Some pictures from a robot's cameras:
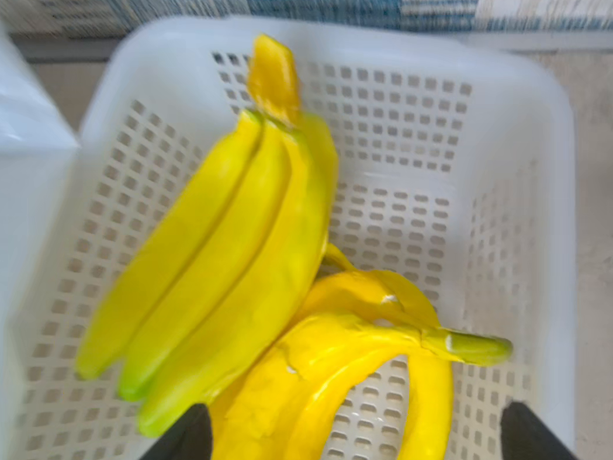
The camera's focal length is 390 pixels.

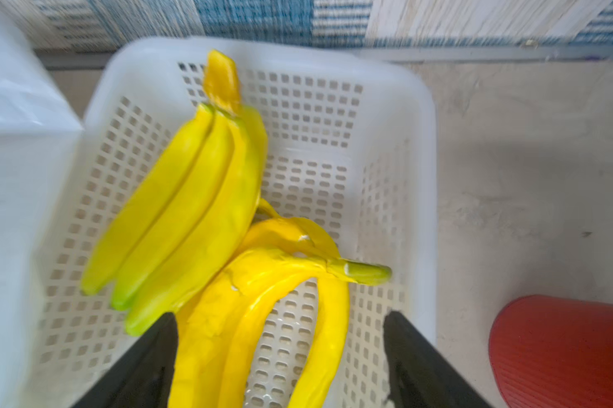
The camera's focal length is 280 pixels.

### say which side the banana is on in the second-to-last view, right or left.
Left

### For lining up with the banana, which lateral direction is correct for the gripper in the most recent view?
Left

